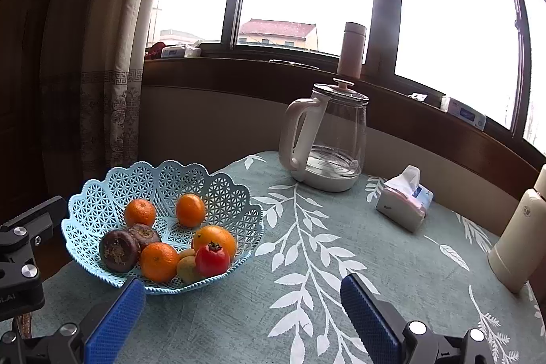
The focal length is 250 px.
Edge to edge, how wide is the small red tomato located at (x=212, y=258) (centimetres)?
2.9 centimetres.
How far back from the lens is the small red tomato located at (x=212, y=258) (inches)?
7.6 inches.
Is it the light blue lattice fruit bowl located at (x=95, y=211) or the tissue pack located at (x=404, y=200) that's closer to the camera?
The light blue lattice fruit bowl.
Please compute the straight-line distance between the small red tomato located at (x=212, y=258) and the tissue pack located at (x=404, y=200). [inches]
13.7 inches.
